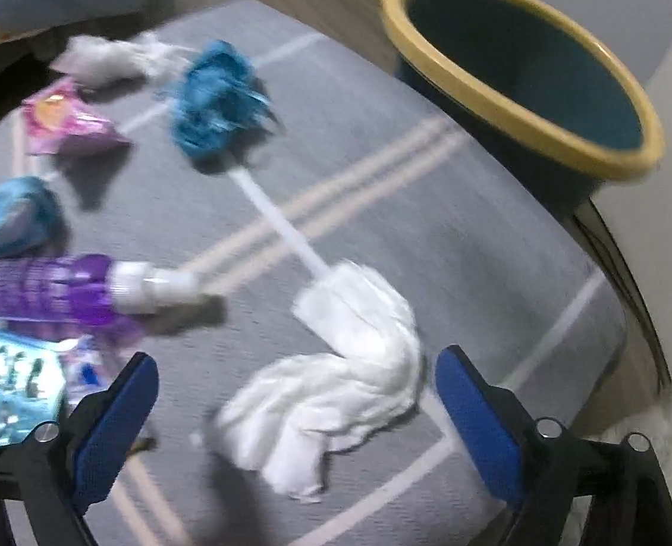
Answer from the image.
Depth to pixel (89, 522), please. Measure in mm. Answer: Its depth is about 105 millimetres.
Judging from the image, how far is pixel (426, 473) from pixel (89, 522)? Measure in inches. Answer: About 5.8 inches.
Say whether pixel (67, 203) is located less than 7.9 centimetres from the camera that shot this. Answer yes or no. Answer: no
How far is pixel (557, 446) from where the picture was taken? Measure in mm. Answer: That's 63 millimetres.
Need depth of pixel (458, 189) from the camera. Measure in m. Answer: Its depth is about 0.183 metres.
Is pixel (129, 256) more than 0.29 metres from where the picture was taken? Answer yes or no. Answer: no
